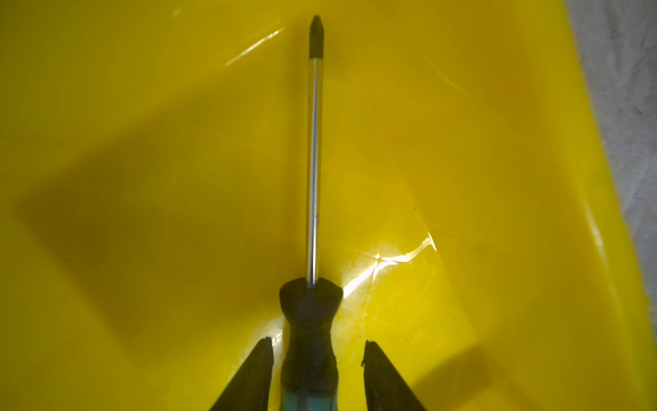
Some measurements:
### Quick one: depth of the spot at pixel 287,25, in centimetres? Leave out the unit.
9.5

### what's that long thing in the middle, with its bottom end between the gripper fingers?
it's a screwdriver.

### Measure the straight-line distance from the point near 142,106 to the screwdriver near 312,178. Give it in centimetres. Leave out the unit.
7.4

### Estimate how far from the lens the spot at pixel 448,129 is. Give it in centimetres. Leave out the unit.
8.4

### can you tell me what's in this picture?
a screwdriver with a dark handle lies on shiny yellow plastic, with two dark gripper fingers on either side of its handle.

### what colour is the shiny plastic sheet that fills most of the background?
bright yellow

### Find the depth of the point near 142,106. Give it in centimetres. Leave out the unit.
9.3

